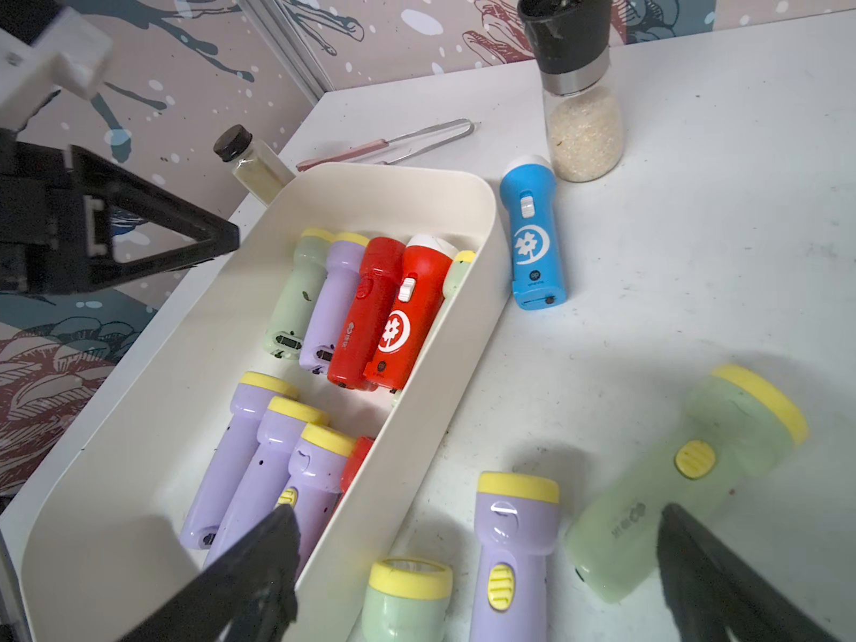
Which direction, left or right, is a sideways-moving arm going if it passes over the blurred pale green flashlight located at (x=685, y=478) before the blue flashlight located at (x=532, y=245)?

left

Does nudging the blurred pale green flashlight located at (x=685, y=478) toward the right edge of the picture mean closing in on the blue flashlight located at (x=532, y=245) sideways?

no

